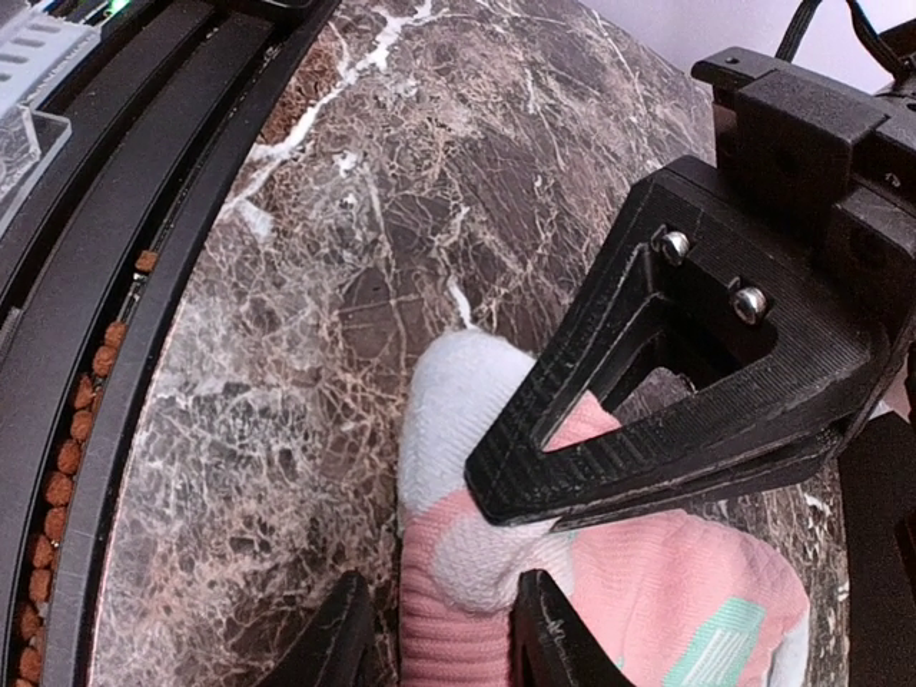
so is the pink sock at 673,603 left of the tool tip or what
Nope.
